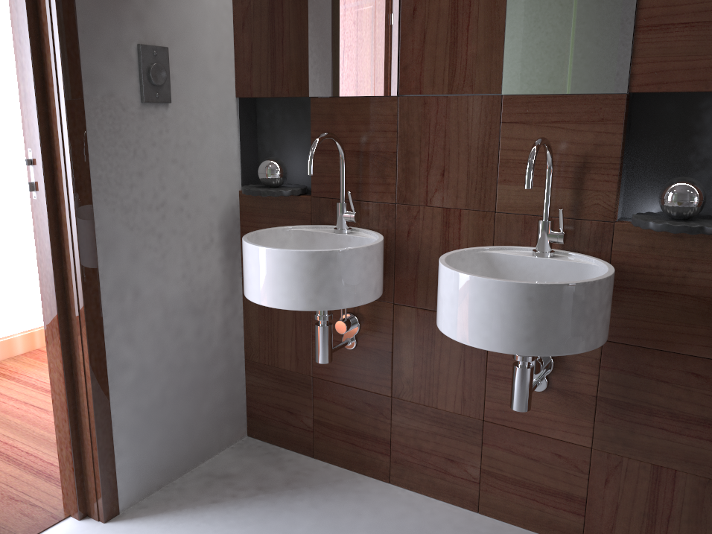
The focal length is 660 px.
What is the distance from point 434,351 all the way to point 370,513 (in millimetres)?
551

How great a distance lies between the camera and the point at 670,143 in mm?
1699

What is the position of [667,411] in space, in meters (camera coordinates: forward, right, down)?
(1.71, 0.81, 0.37)

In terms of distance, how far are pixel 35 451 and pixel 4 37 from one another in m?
1.98

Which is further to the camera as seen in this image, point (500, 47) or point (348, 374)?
point (348, 374)

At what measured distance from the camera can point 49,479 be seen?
223 cm

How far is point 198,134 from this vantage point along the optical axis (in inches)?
84.2

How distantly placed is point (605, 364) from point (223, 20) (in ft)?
5.21

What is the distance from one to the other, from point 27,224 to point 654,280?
296cm

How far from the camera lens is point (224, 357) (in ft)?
7.81

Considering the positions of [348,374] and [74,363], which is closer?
[74,363]

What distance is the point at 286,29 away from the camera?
210cm

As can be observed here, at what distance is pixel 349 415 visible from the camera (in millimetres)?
2267

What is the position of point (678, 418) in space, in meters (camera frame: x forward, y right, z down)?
(1.70, 0.83, 0.39)

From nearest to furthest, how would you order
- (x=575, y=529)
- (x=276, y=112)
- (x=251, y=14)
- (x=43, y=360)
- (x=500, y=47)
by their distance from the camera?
(x=500, y=47)
(x=575, y=529)
(x=251, y=14)
(x=276, y=112)
(x=43, y=360)

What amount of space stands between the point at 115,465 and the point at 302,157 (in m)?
1.17

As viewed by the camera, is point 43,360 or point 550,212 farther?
point 43,360

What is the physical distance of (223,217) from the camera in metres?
2.29

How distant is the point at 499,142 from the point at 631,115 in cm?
34

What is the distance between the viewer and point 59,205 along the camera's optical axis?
5.93ft

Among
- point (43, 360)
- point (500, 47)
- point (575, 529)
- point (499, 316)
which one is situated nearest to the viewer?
point (499, 316)

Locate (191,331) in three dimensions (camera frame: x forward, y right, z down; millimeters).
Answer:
(2220, -557, 216)

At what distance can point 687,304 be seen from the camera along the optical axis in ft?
5.39
